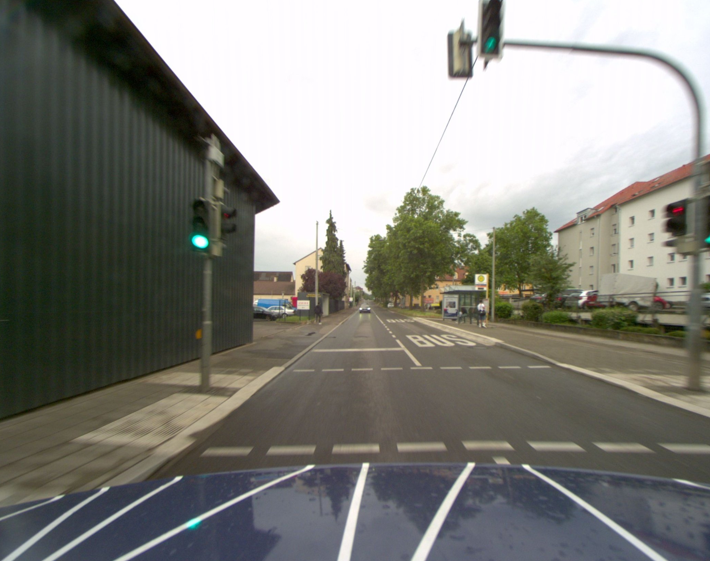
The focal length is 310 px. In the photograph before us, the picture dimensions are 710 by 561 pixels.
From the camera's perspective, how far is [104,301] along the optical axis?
521 centimetres

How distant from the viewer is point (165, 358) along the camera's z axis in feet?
21.9

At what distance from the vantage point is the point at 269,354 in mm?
10076

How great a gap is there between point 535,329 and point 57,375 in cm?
2217

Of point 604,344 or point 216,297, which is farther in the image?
point 604,344

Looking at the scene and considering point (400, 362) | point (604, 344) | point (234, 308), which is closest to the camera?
point (400, 362)

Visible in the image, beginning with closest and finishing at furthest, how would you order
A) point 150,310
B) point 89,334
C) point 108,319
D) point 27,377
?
point 27,377 → point 89,334 → point 108,319 → point 150,310

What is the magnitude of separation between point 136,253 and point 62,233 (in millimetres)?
1462

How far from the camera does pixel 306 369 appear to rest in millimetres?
8127

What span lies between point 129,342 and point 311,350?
241 inches

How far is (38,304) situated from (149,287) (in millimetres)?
2115

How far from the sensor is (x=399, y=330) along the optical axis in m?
18.3

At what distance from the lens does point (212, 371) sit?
741 centimetres

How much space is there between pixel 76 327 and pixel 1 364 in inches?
39.5

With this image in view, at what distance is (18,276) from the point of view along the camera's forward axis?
4027 mm

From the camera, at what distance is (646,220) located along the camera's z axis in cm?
3575

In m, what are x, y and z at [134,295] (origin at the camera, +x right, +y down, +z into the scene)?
(-4.02, 0.30, 5.89)

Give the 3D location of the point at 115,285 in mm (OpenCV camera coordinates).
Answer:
(-4044, 110, 5474)

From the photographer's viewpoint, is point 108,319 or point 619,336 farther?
point 619,336

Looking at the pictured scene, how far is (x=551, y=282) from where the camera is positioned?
68.1 ft

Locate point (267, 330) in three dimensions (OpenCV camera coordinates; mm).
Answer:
(-5572, 3298, 20165)

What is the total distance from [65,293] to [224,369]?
3771 mm

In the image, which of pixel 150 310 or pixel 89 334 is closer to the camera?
pixel 89 334
